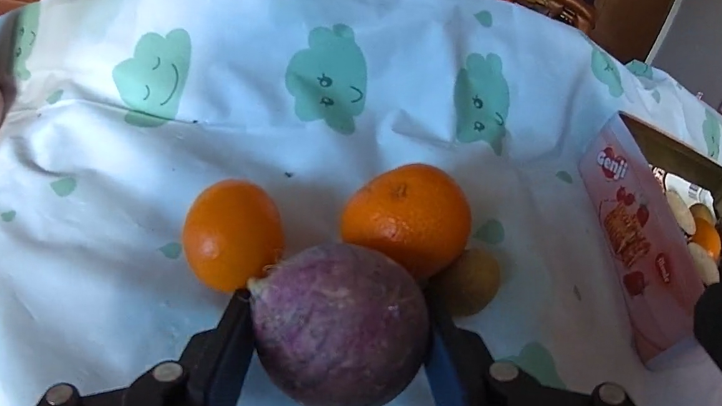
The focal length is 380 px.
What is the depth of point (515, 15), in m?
0.208
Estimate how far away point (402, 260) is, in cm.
11.8
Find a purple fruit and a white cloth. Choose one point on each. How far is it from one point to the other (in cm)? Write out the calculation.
Purple fruit: pixel (339, 320), depth ~ 8.5 cm
White cloth: pixel (52, 272), depth ~ 11.5 cm
Offset across the image ~ 10.9 cm
Depth offset = 11.5 - 8.5 = 3.0 cm
Distance = sqrt(offset across the image**2 + depth offset**2) = sqrt(10.9**2 + 3.0**2) = 11.3 cm
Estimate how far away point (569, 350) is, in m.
0.126
